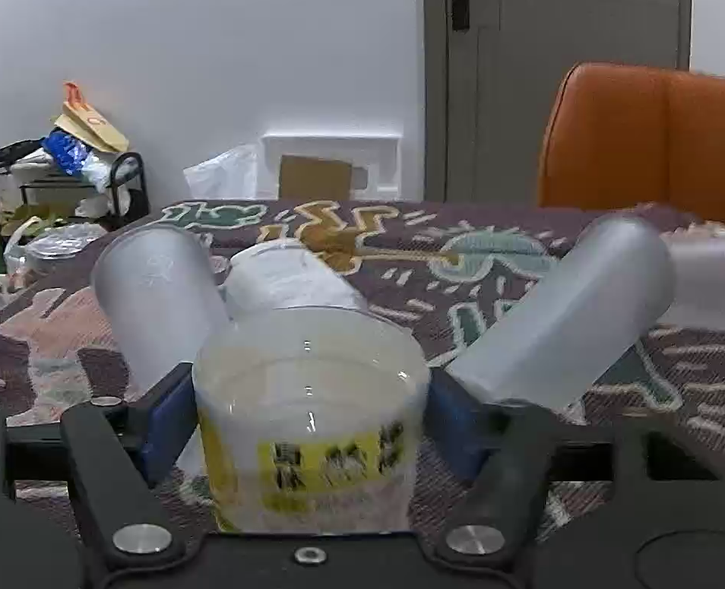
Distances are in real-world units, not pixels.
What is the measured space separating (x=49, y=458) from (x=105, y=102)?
2010 millimetres

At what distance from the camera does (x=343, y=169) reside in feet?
5.755

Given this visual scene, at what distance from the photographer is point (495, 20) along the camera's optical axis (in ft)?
4.995

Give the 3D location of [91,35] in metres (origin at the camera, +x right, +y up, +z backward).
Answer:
(-0.929, 0.888, -1.653)

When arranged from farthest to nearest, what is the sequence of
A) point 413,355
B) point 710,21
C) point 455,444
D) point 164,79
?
point 164,79 → point 710,21 → point 413,355 → point 455,444

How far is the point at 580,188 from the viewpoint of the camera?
0.748 meters

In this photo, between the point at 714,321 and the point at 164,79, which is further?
the point at 164,79

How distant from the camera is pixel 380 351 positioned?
0.430 feet

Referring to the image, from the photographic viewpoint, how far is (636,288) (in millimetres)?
320

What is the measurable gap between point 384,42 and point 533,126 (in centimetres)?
52.9

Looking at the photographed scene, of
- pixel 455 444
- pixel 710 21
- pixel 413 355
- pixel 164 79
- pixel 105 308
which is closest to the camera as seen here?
pixel 455 444

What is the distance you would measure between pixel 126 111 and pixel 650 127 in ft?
5.470

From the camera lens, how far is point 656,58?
1.496 metres

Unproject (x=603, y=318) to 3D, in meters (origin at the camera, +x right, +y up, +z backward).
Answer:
(0.137, -0.015, -0.302)

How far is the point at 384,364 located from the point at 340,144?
66.70 inches

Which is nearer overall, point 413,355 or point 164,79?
point 413,355

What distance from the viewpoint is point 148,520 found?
6.1cm

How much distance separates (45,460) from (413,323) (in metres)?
0.325

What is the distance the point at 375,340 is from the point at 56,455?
76 millimetres

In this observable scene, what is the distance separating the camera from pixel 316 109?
1718mm

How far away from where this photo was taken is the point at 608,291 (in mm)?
311

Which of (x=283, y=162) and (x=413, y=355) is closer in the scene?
(x=413, y=355)

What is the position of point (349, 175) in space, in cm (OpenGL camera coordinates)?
(-3.7, 37.3, -175.4)
